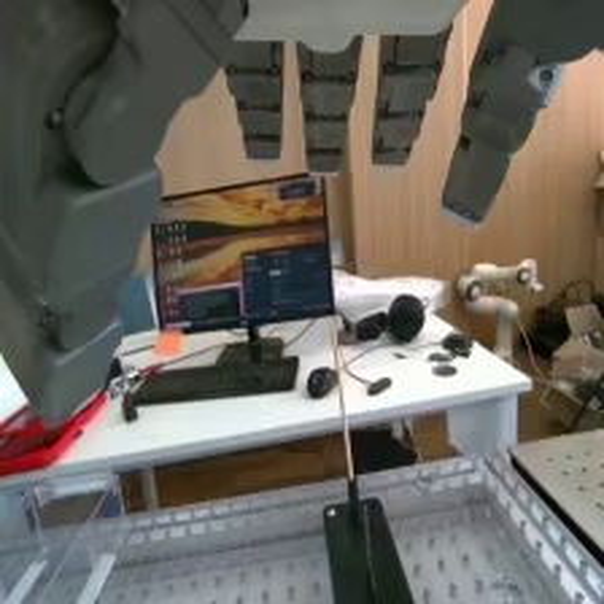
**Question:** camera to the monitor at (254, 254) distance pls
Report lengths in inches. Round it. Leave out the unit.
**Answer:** 44

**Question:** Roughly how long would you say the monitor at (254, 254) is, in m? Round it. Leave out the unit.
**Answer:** 0.53

